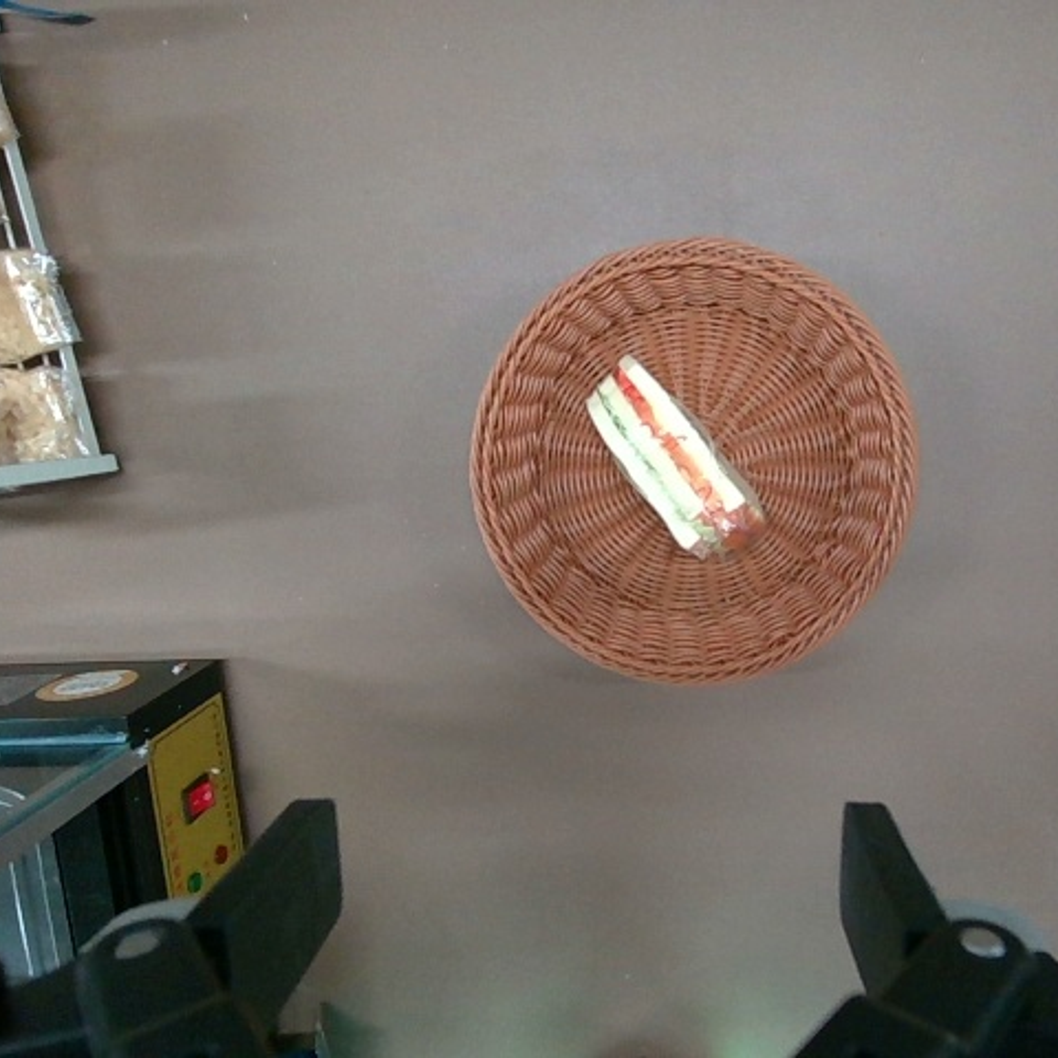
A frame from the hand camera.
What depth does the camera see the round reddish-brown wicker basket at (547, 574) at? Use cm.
About 59.8 centimeters.
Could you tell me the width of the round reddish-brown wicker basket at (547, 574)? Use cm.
About 29.2 centimeters.
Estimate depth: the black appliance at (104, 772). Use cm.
About 50.9 centimeters.
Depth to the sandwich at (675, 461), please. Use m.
About 0.512 meters.
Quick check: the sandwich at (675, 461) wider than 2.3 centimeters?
Yes.
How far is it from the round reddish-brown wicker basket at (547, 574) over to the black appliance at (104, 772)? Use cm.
About 29.3 centimeters.
